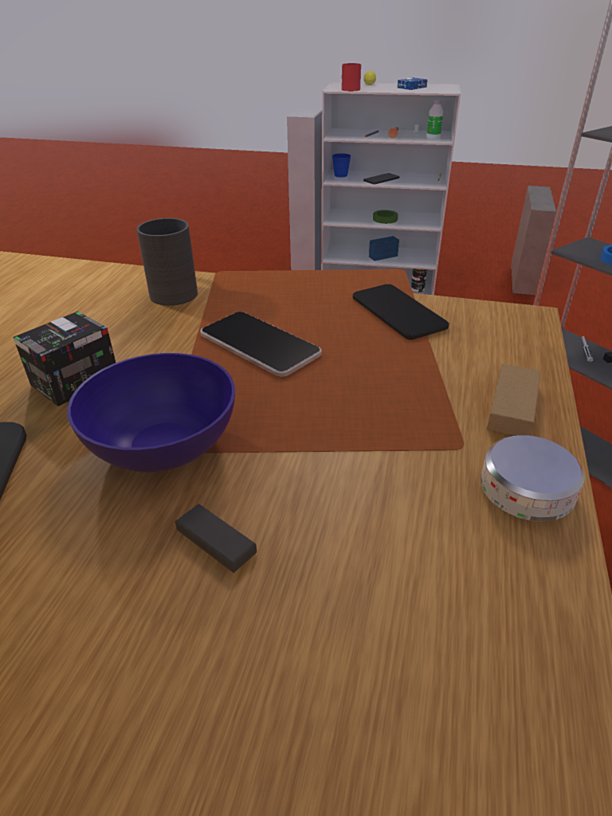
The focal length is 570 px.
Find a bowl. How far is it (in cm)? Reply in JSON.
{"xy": [153, 410], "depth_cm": 62.4}
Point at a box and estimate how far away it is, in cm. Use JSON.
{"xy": [64, 355], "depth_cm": 63.0}
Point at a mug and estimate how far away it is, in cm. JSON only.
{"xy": [167, 260], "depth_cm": 80.6}
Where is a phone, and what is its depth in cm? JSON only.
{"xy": [261, 343], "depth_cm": 73.9}
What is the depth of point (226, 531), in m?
0.48
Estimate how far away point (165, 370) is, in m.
0.63
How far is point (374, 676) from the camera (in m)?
0.40
